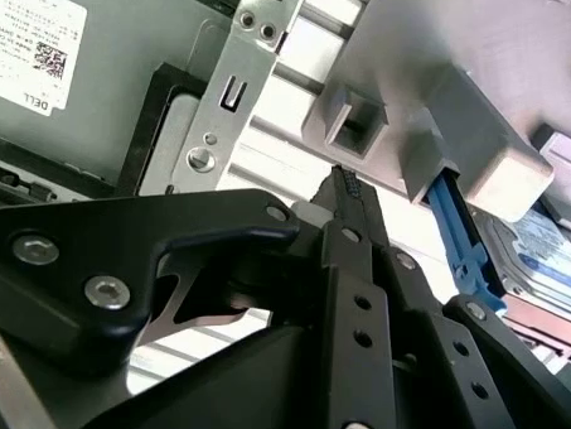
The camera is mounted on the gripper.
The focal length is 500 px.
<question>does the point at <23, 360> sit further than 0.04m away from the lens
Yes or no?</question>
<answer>yes</answer>
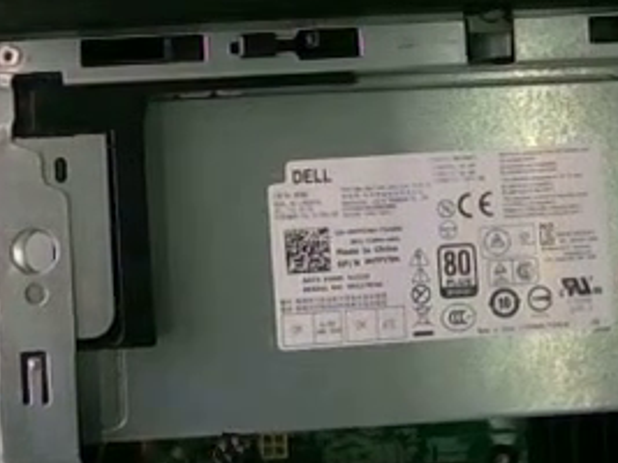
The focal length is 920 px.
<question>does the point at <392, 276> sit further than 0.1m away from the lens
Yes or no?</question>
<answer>yes</answer>
